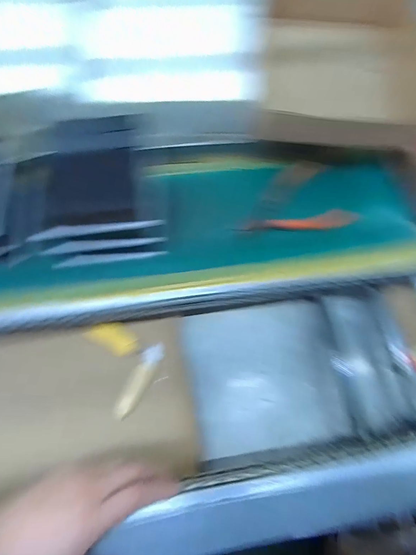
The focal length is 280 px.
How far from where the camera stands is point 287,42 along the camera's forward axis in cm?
39.2

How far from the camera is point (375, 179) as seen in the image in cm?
38.0

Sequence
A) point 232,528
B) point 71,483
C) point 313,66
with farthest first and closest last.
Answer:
point 313,66 → point 232,528 → point 71,483

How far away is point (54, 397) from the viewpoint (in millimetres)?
446

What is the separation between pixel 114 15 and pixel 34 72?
0.480ft

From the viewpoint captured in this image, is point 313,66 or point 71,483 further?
point 313,66

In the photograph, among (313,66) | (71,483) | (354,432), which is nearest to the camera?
(71,483)

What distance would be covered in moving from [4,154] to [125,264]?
0.176 meters

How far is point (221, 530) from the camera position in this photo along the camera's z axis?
0.900 ft

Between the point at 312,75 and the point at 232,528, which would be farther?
the point at 312,75

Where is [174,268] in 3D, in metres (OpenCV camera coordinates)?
(-0.045, -0.012, 0.382)

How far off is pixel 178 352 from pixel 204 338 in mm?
44

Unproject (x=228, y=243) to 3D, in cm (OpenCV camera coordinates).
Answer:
(2.8, -4.6, 37.8)

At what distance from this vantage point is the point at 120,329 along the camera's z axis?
0.425 m

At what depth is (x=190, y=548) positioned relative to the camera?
0.859ft

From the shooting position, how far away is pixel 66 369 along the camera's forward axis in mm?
462

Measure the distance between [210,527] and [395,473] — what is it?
188 mm

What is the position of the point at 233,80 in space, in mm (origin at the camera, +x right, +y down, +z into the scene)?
(34, -263, 378)

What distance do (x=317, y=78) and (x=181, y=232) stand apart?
0.956 ft

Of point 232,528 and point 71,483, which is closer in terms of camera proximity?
point 71,483

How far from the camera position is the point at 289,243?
363 millimetres

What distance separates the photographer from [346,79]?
394 millimetres

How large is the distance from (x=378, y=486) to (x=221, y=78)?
0.506 meters
